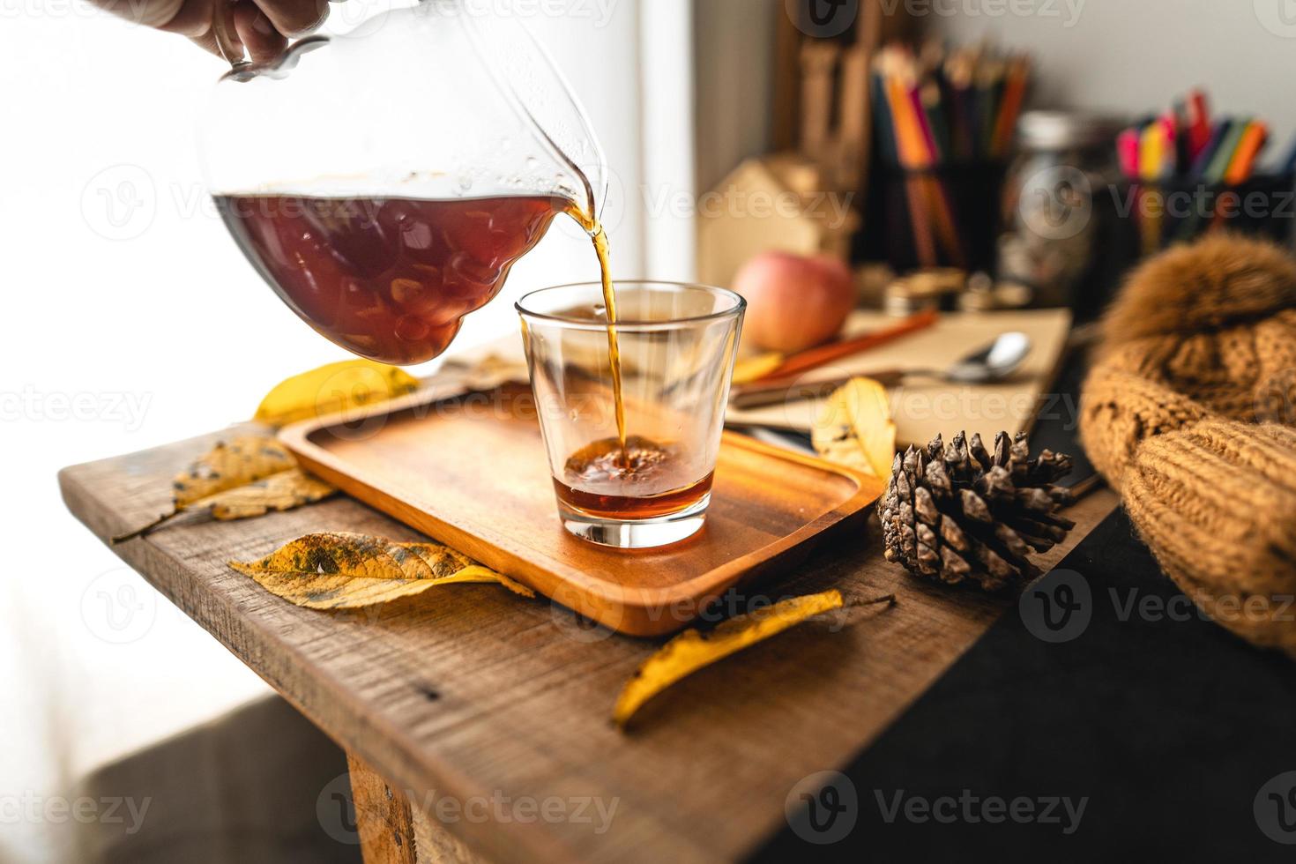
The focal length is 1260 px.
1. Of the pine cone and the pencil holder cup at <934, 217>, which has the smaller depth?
the pine cone
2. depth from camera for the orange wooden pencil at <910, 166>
0.815 m
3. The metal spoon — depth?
0.629 m
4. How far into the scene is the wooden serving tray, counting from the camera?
0.454 m
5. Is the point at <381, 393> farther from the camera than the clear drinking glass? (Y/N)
Y
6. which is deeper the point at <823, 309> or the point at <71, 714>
the point at <823, 309>
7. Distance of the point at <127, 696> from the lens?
0.606 m
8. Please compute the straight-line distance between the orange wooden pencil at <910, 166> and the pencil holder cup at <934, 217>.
0.042 m
